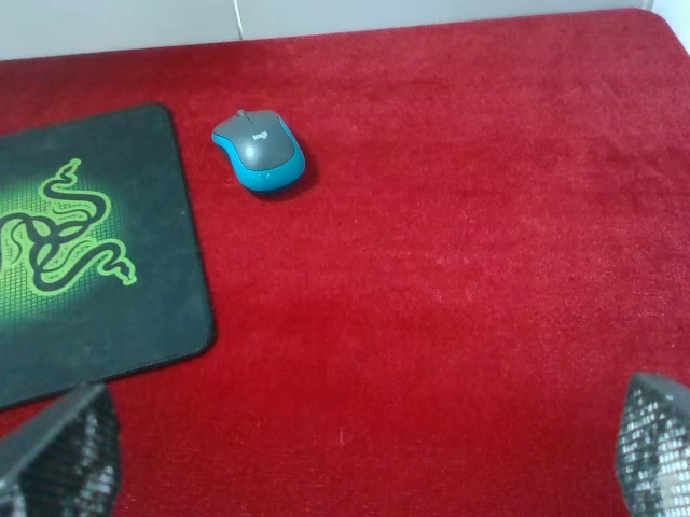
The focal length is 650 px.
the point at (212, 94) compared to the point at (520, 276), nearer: point at (520, 276)
